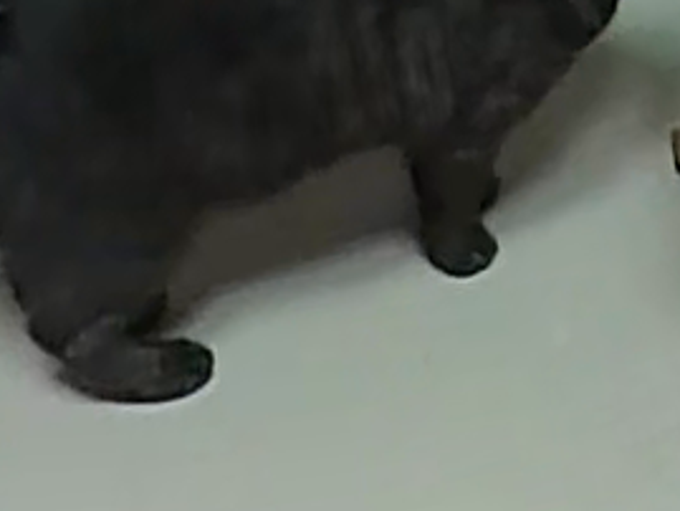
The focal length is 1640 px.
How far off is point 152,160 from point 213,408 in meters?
0.17

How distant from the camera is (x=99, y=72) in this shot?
76.9 cm

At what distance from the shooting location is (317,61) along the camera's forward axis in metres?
0.80

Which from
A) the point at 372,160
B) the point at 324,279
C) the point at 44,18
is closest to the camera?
the point at 44,18

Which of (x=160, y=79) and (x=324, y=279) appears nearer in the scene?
(x=160, y=79)

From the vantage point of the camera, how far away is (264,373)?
924 mm

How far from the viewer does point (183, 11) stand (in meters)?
0.77

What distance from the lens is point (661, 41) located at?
3.526 feet

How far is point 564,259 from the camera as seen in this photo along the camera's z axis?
38.85 inches

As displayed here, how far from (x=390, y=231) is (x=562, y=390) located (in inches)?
5.25

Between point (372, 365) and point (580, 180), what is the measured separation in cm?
18.6

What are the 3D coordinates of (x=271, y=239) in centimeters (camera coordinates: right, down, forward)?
(-3.5, -0.9, 89.0)

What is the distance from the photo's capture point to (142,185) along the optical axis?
799 millimetres

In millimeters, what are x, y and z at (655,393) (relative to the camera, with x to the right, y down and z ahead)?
(179, 79, 926)

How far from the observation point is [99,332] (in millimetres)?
893

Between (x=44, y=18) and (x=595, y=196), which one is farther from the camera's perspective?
(x=595, y=196)

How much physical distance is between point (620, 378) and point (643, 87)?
0.23 m

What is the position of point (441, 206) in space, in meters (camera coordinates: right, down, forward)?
(0.056, -0.027, 0.917)

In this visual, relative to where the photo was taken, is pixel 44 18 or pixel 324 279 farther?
pixel 324 279

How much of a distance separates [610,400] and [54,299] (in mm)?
311

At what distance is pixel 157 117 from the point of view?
792 millimetres

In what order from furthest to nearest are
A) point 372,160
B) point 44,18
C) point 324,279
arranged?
point 324,279 > point 372,160 > point 44,18

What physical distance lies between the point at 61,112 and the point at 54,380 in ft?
0.64
